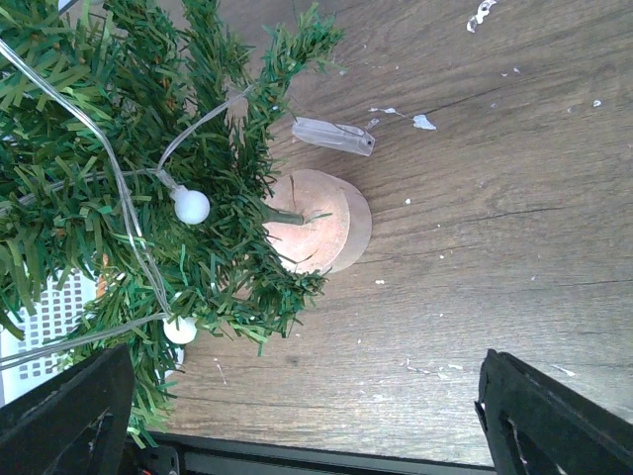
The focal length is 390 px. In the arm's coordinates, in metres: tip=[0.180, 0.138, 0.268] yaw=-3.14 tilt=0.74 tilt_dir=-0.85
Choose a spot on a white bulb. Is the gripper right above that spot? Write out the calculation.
White bulb: pixel (181, 335)
Going straight down, the gripper lands at: (482, 304)
Offset right in the image ~ -0.086 m
Offset up in the image ~ -0.002 m
Image right, in the arm's axes = (cos(yaw), sin(yaw)) = (cos(-3.14), sin(-3.14)) = (-1.000, -0.002)
Image up, in the arm's axes = (-sin(yaw), cos(yaw)) = (0.002, -1.000)
Move = offset right * image right + offset up * image up = -0.086 * (-1.000, -0.002) + (-0.002) * (0.002, -1.000) = (0.086, 0.002) m
Target = tip + move = (0.180, 0.138) + (0.086, 0.002) = (0.266, 0.140) m
Distance to move = sqrt(0.086**2 + 0.002**2) = 0.086 m
Lined up (within 0.02 m)? 0.086 >= 0.02, so no
